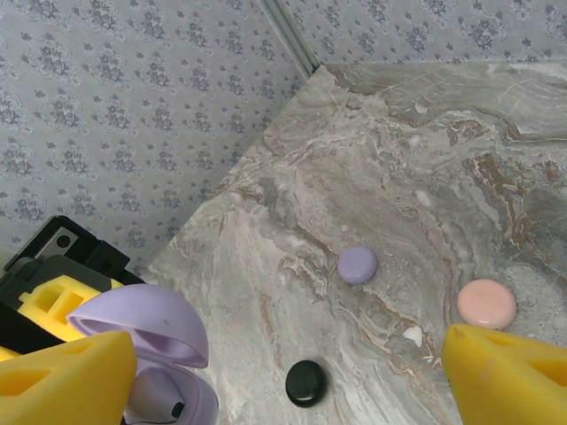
the black blob located at (x=306, y=381) grip opening (cm): 5
